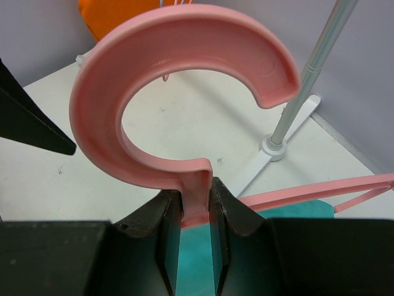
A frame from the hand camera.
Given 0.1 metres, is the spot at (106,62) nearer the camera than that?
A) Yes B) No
A
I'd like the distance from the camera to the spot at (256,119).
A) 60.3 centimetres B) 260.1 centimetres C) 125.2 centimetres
A
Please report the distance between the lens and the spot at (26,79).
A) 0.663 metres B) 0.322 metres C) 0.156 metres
A
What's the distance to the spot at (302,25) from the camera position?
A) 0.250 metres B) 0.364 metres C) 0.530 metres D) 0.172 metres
C
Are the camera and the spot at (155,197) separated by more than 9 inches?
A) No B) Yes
A
